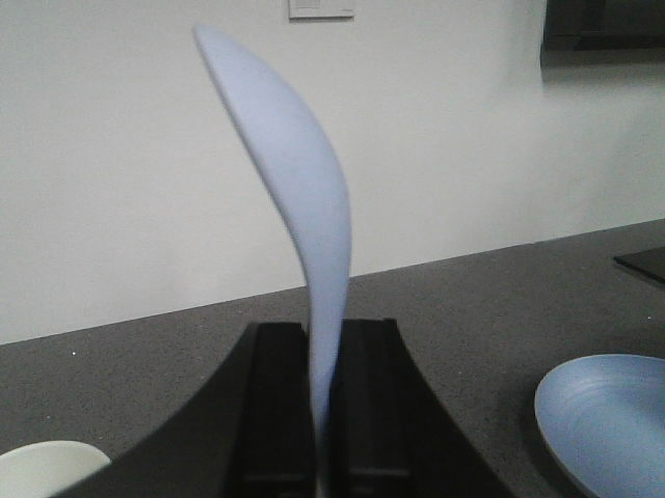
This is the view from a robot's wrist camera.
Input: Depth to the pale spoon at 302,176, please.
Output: 0.091m
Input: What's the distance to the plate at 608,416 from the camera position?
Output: 0.460m
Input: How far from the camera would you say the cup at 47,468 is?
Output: 0.284m
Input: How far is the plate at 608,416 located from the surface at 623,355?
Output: 0.083m
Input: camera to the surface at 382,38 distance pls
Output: 0.659m
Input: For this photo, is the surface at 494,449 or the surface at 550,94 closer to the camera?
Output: The surface at 494,449
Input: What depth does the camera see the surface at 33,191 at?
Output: 0.574m
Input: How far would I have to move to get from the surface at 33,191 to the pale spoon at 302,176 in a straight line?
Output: 0.578m
